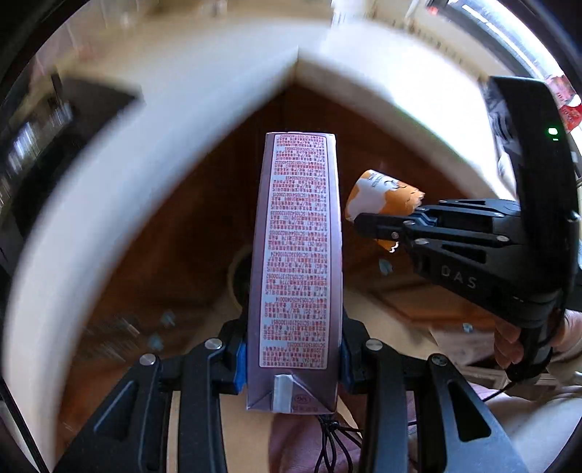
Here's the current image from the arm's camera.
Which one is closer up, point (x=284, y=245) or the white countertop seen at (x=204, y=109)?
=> point (x=284, y=245)
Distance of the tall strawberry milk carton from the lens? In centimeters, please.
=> 9.2
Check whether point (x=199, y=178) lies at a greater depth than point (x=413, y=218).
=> Yes
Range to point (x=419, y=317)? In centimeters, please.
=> 64.6
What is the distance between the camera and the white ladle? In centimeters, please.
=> Not in frame
